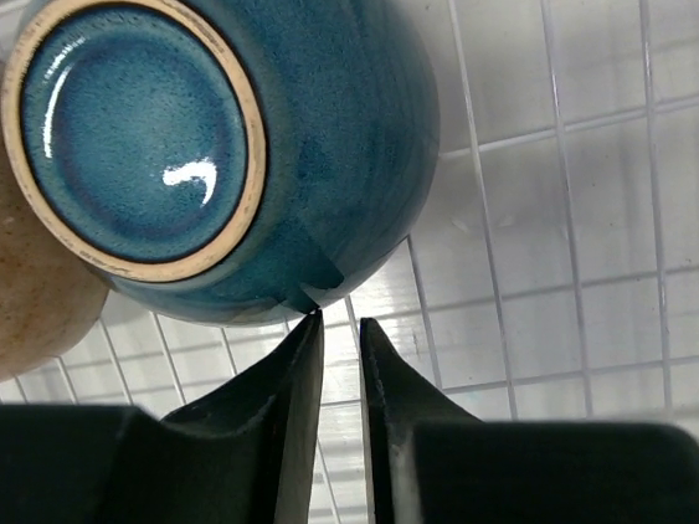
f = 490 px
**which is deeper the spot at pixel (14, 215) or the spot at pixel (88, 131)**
The spot at pixel (14, 215).

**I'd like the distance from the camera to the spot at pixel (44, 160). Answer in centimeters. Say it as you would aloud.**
Eleven centimetres.

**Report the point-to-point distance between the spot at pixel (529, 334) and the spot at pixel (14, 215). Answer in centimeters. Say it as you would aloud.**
Twenty centimetres.

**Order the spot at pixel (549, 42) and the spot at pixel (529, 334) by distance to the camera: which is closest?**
The spot at pixel (549, 42).

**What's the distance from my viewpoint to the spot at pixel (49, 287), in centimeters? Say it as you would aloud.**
Sixteen centimetres.

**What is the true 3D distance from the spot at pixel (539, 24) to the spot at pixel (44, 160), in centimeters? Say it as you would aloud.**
Seventeen centimetres.

